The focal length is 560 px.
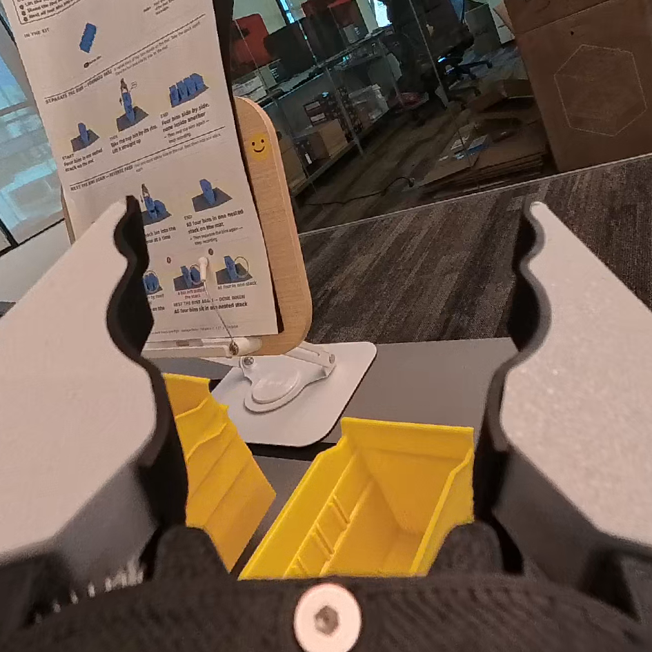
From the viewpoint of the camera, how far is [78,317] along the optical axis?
9.2 cm

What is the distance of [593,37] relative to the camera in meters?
2.179

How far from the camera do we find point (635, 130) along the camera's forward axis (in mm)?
2342

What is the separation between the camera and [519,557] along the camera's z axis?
3.17 inches
